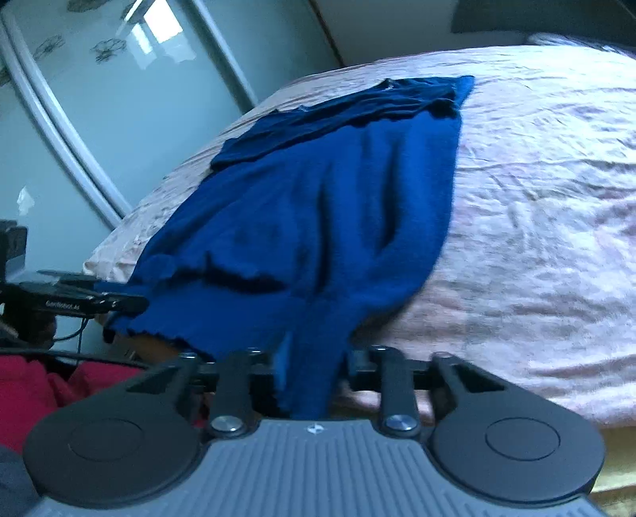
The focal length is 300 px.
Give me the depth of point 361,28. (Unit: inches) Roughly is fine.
It's roughly 51 in from the lens.

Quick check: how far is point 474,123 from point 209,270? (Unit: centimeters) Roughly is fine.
They're about 32 cm apart.

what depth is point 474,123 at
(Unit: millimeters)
Maybe 275 mm.

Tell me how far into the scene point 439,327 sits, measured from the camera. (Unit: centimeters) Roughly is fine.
Looks like 14 cm.

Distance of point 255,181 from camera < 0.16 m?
no

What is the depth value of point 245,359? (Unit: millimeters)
Roughly 88 mm.

